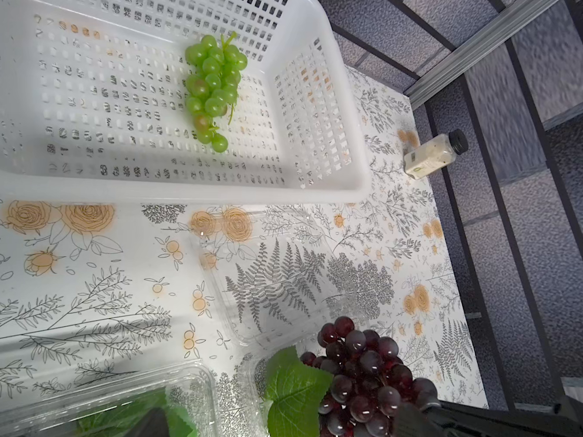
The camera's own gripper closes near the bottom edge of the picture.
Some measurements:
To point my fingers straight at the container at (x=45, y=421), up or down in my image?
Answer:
Down
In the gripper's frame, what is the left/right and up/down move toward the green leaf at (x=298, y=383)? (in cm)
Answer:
1.8cm right, then 12.3cm down
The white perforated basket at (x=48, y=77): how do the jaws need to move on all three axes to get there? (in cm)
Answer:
20.8cm left, then 10.1cm up, then 24.3cm forward
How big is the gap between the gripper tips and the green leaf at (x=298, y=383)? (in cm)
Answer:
17.2cm
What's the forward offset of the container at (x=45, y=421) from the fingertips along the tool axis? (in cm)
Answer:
7.6cm
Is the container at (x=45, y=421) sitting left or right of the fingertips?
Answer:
Left
